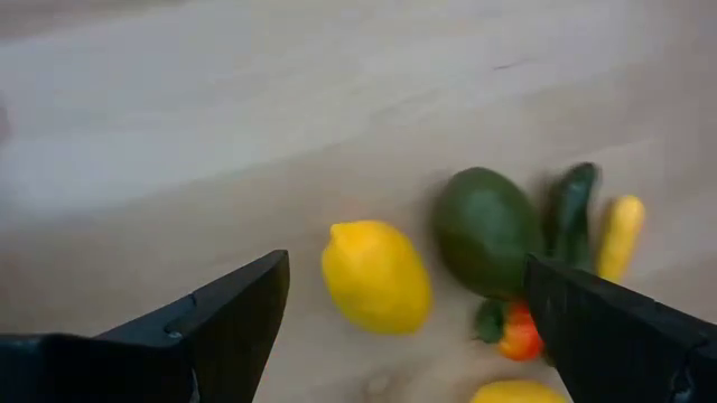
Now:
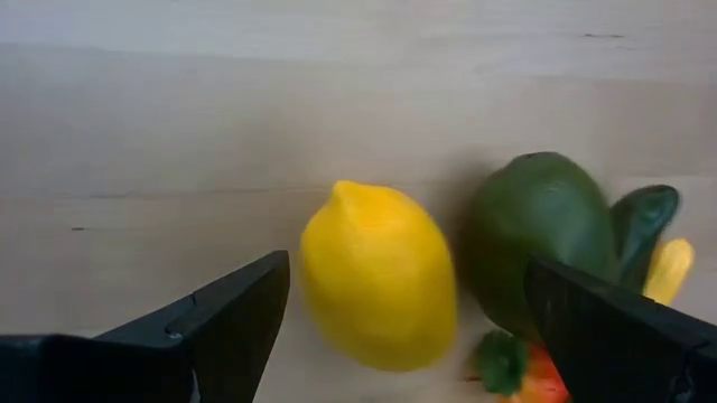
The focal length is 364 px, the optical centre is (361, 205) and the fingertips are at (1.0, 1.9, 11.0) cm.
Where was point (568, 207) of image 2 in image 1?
[488, 206]
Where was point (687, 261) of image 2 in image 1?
[637, 214]
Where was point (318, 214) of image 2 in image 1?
[325, 246]
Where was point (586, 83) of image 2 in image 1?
[507, 101]
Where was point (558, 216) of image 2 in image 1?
[483, 216]
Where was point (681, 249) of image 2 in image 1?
[631, 204]
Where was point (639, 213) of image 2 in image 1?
[570, 189]
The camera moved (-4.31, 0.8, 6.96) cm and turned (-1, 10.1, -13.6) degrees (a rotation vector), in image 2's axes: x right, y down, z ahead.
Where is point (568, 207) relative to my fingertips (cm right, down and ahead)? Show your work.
In image 1: (488, 206)
Lens distortion: small
With the camera's turn undone = (488, 206) rotated by (1, -10.1, 13.6) degrees = (417, 221)
Parallax in x = 417 − 568 = -151 px
Pixels from centre = 417 − 361 = 56 px
Depth = (focal length × move right − pixels from centre × move ahead) / parallax = (364 × (-4.31) − 56 × 6.96) / (-151) = (-1568.84 − 389.76) / (-151) = -1958.6 / (-151) = 13.0 cm
Right of the camera = (x − centre x) × depth / focal length = (568 − 361) × 13.0 / 364 = 7.4 cm
Down from the camera = (y − centre y) × depth / focal length = (207 − 205) × 13.0 / 364 = 0.1 cm
From the fingertips = (right, down, depth) − fingertips = (7.4, 0.1, 13.0) − (1.0, 1.9, 11.0) = (6.4, -1.8, 2.0) cm
Would the fingertips close on that exact spot? no
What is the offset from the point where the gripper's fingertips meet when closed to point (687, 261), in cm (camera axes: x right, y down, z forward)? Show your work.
In image 1: (637, 214)
Lens distortion: small
With the camera's turn undone = (637, 214) rotated by (1, -10.1, 13.6) degrees = (539, 258)
Parallax in x = 539 − 687 = -148 px
Pixels from centre = 539 − 361 = 178 px
Depth = (focal length × move right − pixels from centre × move ahead) / parallax = (364 × (-4.31) − 178 × 6.96) / (-148) = (-1568.84 − 1238.88) / (-148) = -2807.72 / (-148) = 19.0 cm
Right of the camera ≈ 17.2 cm
Down from the camera ≈ 3.0 cm
From the fingertips = (right, down, depth) − fingertips = (17.2, 3.0, 19.0) − (1.0, 1.9, 11.0) = (16.2, 1.1, 8.0) cm
Would the fingertips close on that exact spot? no
